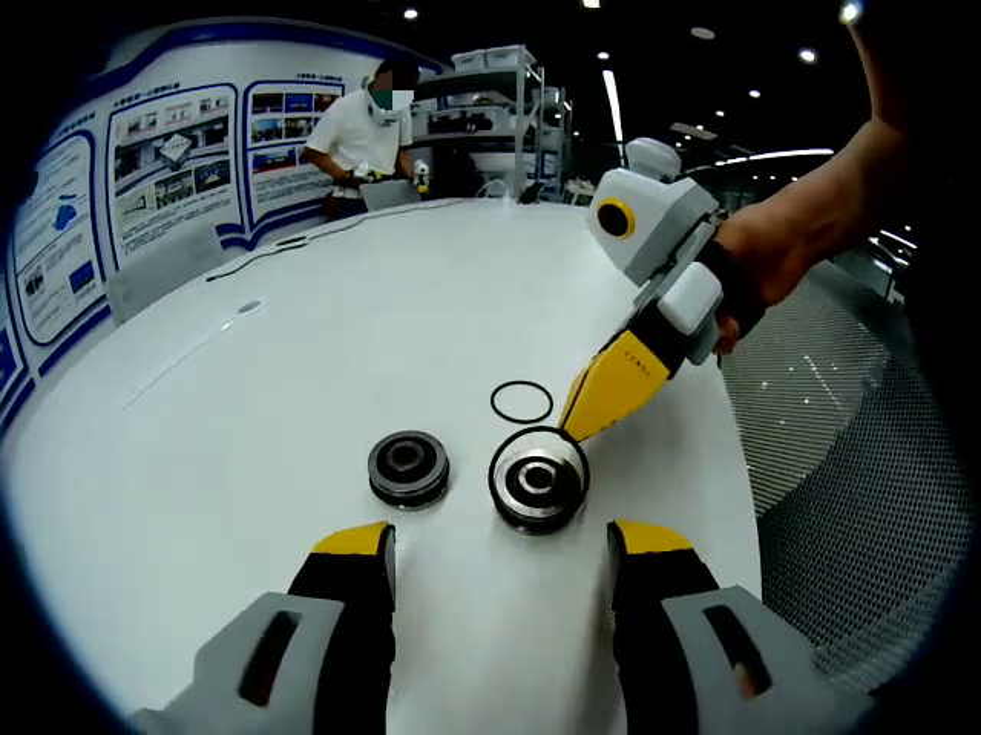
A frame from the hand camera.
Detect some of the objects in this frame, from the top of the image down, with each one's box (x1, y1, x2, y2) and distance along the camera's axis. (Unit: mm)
- white storage bin: [431, 106, 513, 135]; 1913 mm
- white storage bin: [412, 110, 431, 139]; 2031 mm
- white storage bin: [541, 126, 561, 150]; 2733 mm
- white storage bin: [471, 152, 515, 175]; 2302 mm
- gray laptop: [359, 179, 420, 211]; 1396 mm
- round metal bearing: [487, 427, 589, 534]; 149 mm
- round metal bearing: [368, 430, 449, 508]; 149 mm

